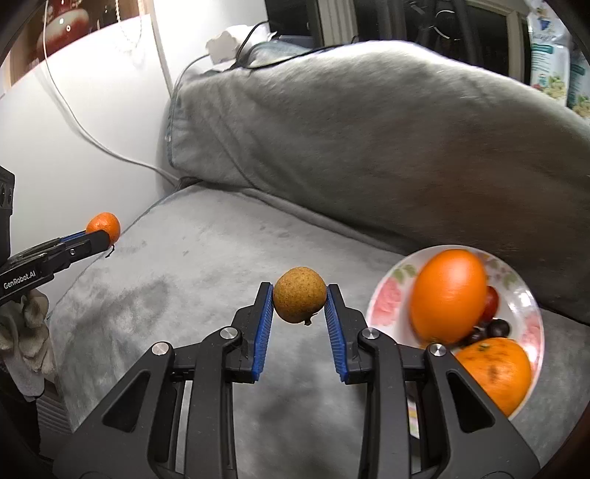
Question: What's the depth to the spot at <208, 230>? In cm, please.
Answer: It's 30.5 cm away.

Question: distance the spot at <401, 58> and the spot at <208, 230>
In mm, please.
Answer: Roughly 304 mm.

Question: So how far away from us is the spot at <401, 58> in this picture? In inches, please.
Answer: 4.8 in.

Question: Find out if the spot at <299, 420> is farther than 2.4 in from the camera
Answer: yes

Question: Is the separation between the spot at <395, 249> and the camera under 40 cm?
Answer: yes

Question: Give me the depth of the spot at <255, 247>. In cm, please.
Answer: Somewhere near 26.9 cm.

